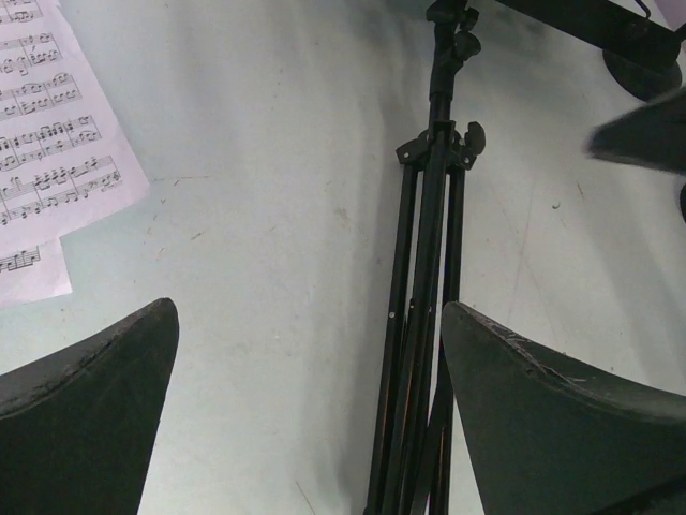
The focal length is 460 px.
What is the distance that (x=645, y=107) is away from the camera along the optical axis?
221 millimetres

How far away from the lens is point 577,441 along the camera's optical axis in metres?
0.077

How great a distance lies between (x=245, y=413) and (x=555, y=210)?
0.367 m

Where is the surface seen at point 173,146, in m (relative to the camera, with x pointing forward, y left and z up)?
(0.362, 0.137, 0.089)

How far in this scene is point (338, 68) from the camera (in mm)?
455

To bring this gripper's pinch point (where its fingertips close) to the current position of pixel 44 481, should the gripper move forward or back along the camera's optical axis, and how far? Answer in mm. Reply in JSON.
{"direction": "back", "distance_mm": 75}

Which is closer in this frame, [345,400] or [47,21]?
[345,400]

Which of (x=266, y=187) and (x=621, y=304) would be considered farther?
(x=621, y=304)

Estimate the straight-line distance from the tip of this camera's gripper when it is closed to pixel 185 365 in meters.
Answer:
0.193

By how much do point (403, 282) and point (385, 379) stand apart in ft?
0.256

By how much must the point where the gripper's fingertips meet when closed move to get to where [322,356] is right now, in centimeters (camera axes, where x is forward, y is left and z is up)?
(19.4, 0.4, -5.6)

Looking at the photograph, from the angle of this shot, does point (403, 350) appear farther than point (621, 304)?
No

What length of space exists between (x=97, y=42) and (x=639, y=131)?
1.298 ft

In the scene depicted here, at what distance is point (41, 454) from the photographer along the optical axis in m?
0.073

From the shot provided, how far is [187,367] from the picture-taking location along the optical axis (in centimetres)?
30.7

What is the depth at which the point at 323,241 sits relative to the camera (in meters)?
0.379

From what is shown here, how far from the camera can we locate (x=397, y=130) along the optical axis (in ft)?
1.481

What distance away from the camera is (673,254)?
0.522 meters

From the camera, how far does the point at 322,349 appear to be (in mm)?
345

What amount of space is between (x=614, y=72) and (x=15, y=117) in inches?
26.42

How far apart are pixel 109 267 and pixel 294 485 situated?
0.196m

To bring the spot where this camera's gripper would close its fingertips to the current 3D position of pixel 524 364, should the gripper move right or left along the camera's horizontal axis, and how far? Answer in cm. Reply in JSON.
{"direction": "right", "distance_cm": 4.8}

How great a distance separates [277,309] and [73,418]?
0.262 m

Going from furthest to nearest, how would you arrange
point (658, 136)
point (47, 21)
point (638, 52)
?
point (638, 52), point (47, 21), point (658, 136)

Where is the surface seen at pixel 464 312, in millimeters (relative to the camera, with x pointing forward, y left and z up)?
(134, -34, -16)

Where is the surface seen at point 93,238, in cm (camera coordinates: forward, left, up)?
(31.5, 17.8, 1.3)

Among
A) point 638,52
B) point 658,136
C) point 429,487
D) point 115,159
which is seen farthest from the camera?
point 638,52
